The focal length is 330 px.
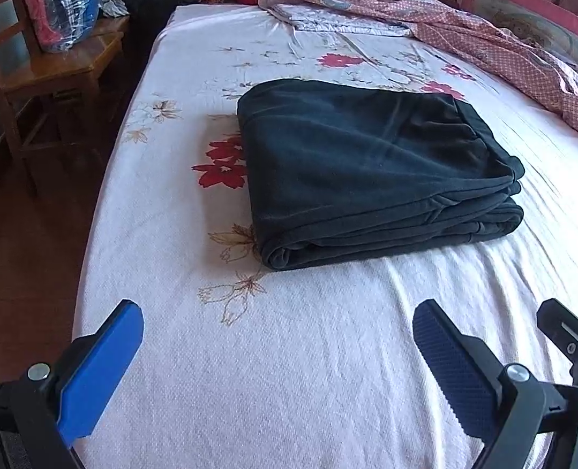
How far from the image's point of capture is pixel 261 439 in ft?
0.584

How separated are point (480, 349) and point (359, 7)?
1.269m

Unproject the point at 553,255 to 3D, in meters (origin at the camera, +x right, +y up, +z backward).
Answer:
(0.321, -0.031, -0.308)

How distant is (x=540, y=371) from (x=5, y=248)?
131.5 cm

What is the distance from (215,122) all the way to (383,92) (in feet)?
0.719

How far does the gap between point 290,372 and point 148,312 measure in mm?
111

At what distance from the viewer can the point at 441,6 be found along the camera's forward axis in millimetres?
948

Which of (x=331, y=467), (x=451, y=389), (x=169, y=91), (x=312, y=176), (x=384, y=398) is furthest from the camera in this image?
(x=169, y=91)

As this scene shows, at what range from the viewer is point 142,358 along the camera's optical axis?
0.663ft

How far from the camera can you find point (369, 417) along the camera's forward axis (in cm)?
19.3

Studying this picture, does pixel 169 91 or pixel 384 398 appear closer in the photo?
pixel 384 398

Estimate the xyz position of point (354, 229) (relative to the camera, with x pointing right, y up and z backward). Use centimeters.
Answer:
(5.1, 0.3, -25.3)

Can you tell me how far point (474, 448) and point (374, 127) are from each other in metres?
0.333

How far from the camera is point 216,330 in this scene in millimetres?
224

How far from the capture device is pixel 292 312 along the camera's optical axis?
24.1cm

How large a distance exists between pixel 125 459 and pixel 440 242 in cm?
31.5

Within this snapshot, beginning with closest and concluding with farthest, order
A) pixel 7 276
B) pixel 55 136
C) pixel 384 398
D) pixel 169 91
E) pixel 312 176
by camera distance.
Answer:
pixel 384 398
pixel 312 176
pixel 169 91
pixel 7 276
pixel 55 136

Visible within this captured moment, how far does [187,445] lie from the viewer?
0.168 m

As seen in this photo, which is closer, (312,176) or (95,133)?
(312,176)

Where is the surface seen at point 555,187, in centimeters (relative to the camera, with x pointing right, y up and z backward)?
(43.9, 6.8, -41.2)

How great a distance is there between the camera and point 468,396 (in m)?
0.070

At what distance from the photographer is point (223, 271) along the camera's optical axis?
0.260 metres
